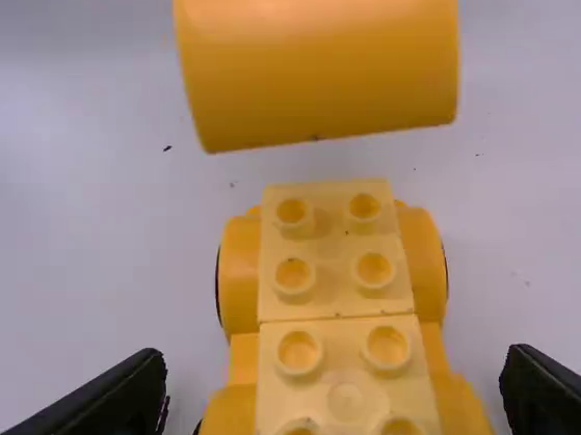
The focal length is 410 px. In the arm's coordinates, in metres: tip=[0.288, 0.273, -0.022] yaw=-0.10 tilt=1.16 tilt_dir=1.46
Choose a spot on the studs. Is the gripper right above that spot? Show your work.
Studs: at (294, 274)
Where the gripper would land: (336, 370)
Error right in the image ≈ -0.009 m
Error up in the image ≈ 0.012 m
Image right, in the arm's axes = (cos(yaw), sin(yaw)) = (cos(-0.10), sin(-0.10)) = (0.995, -0.100)
Image up, in the arm's axes = (-sin(yaw), cos(yaw)) = (0.100, 0.995)
Move = error right · image right + error up · image up = -0.009 · (0.995, -0.100) + 0.012 · (0.100, 0.995) = (-0.008, 0.013) m
Target = tip + move = (0.288, 0.273) + (-0.008, 0.013) = (0.280, 0.286) m
Length of the move = √((-0.008)² + 0.013²) = 0.015 m
Lined up (within 0.02 m)? 0.015 < 0.02, so yes
